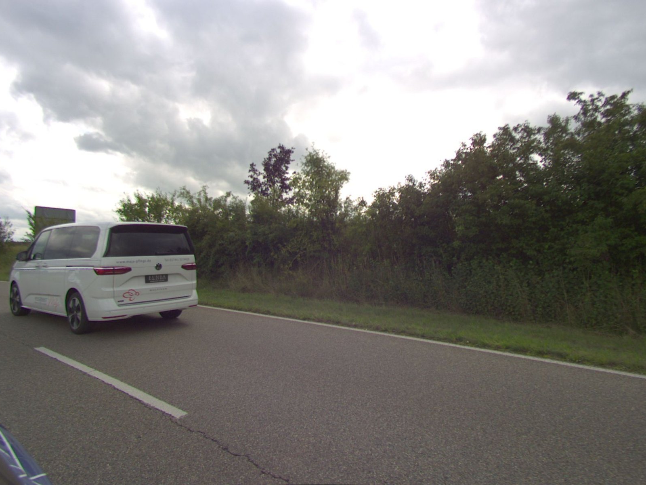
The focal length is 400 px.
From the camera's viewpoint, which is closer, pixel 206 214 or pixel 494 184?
pixel 494 184

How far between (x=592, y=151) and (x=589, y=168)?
3.65ft

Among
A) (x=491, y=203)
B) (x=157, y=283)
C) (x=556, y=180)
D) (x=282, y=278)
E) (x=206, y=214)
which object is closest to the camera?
(x=157, y=283)

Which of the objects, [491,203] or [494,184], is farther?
[491,203]

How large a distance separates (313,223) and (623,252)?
8.37 m

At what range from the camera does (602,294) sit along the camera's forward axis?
24.4 feet

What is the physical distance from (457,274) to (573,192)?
3.03 m

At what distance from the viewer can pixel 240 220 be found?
47.1 ft

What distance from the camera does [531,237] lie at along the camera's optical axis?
894 cm

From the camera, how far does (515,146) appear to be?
9773 mm

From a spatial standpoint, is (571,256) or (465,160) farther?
(465,160)

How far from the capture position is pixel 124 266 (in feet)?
18.9

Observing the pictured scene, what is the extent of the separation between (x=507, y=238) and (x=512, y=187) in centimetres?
168

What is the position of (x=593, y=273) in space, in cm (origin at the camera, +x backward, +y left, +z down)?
(-830, -559, 62)

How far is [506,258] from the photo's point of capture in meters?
9.48

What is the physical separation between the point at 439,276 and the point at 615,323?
3341 mm

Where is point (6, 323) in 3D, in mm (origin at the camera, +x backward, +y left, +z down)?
(-7898, 6191, 1545)

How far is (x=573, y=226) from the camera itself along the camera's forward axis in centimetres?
864

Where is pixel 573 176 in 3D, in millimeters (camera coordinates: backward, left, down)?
(-8410, -5245, -1338)

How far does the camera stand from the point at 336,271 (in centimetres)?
1185

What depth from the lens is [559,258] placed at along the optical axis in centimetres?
818

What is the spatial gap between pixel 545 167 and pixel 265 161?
16.1 metres

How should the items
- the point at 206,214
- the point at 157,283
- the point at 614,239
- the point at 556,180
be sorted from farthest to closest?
the point at 206,214, the point at 556,180, the point at 614,239, the point at 157,283
